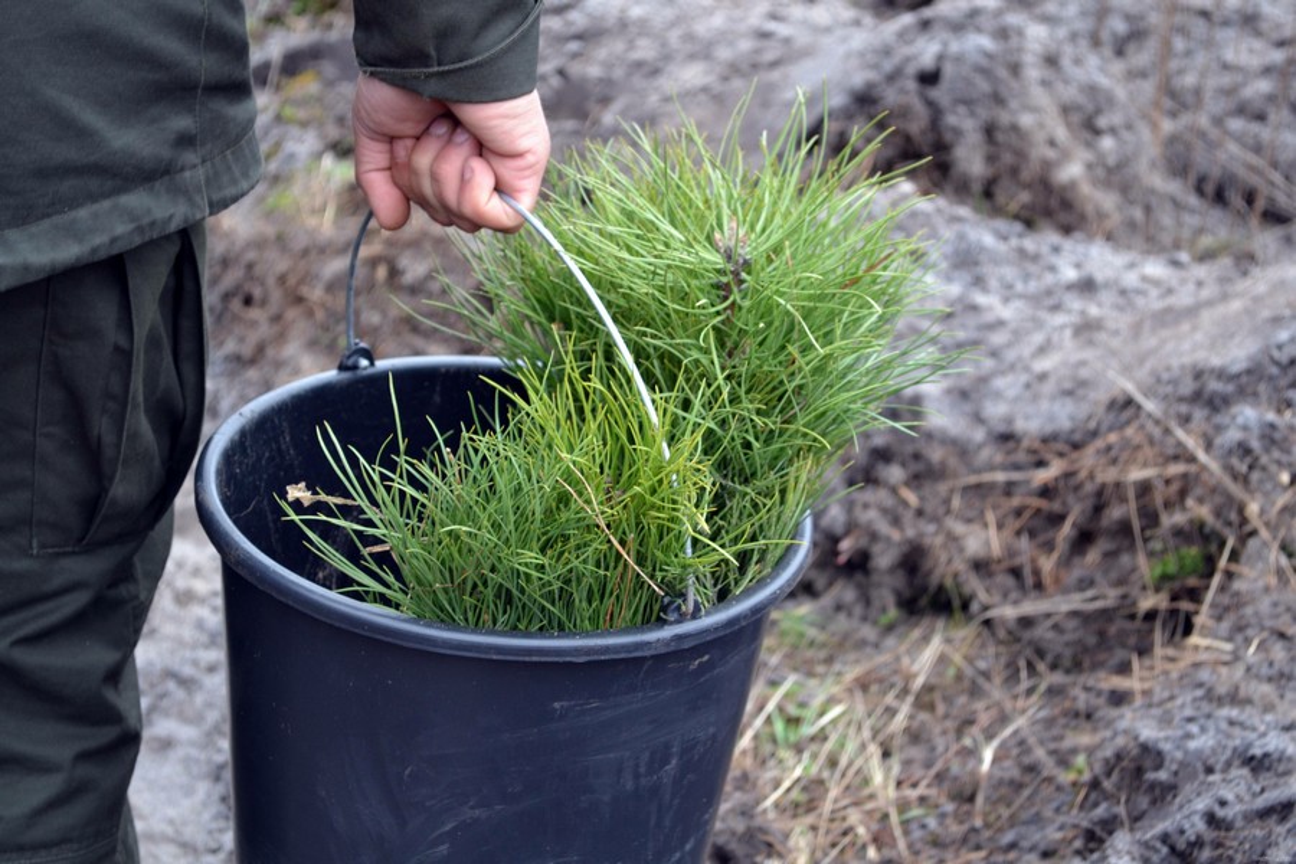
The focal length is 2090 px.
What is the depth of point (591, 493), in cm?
94.3
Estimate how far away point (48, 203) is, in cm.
96.3
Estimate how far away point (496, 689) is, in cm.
96.2
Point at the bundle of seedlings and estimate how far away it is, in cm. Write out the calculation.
Location: (710, 365)
Edges: (393, 606), (894, 174)
Apparent size = sqrt((894 - 393)^2 + (606 - 174)^2) = 662 px
Actual size ≈ 33.5 cm
Depth = focal length * actual size / apparent size = 2090 * 33.5 / 662 = 105.8 cm
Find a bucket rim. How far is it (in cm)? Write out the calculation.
Location: (445, 632)
Edges: (195, 494), (765, 615)
Apparent size = sqrt((765 - 195)^2 + (615 - 494)^2) = 583 px
Actual size ≈ 27.1 cm
Depth = focal length * actual size / apparent size = 2090 * 27.1 / 583 = 97.2 cm
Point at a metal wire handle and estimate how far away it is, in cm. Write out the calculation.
Location: (628, 365)
Edges: (504, 192), (694, 609)
Apparent size = sqrt((694 - 504)^2 + (609 - 192)^2) = 458 px
Actual size ≈ 21.5 cm
Depth = focal length * actual size / apparent size = 2090 * 21.5 / 458 = 98.1 cm
